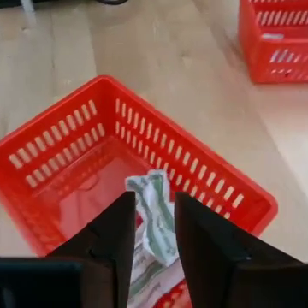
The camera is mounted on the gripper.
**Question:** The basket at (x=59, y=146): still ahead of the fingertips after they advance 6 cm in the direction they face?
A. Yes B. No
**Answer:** A. Yes

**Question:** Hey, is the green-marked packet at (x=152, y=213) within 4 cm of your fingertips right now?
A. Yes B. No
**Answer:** B. No

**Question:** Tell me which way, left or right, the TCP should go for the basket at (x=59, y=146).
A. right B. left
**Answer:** B. left

